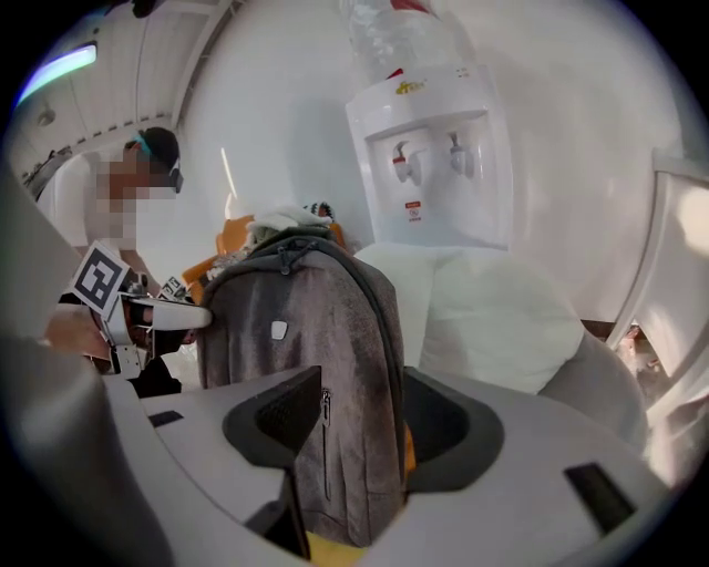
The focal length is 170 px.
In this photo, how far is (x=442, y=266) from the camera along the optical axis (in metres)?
0.237

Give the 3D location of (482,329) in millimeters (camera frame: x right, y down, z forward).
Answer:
(158, 58, 180)

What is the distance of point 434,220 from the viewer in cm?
32.1

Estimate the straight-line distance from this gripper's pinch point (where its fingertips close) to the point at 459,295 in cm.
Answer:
18.5

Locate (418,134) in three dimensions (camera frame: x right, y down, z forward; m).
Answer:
(0.109, -0.269, 0.232)

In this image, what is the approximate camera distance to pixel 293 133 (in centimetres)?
64.4

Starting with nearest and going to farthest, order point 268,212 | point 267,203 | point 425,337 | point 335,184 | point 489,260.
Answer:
point 489,260 → point 425,337 → point 268,212 → point 335,184 → point 267,203

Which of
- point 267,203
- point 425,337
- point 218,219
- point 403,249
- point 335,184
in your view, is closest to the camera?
point 425,337

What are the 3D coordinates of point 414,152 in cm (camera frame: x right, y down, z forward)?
(10.6, -24.6, 25.6)

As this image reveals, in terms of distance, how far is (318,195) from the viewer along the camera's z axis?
766 mm

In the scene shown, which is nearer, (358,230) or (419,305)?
(419,305)

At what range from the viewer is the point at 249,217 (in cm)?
96.9

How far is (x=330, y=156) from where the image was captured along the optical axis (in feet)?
2.067

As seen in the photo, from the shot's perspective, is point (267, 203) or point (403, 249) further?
point (267, 203)

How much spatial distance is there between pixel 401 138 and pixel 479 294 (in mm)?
302

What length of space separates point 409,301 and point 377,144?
1.024 ft

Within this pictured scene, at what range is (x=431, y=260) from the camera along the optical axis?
24.8 cm

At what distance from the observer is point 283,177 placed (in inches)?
32.06

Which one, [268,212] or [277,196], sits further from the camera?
[277,196]

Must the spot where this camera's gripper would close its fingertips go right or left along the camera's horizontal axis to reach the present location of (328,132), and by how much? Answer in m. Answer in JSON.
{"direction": "left", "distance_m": 0.121}

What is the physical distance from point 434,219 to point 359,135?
23.9cm

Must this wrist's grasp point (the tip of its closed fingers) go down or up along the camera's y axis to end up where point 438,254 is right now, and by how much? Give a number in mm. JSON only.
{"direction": "up", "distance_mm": 100}

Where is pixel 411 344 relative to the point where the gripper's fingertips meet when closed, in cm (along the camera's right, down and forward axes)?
(9.4, 4.6, 14.9)

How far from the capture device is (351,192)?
67.4cm

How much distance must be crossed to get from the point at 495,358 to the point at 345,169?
78.2cm

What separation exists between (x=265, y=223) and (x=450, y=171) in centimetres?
60.5

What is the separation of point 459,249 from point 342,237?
25.48 inches
